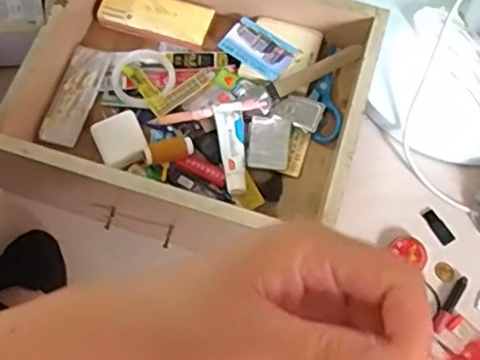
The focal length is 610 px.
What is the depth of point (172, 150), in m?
0.684
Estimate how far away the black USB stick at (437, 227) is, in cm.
72.6
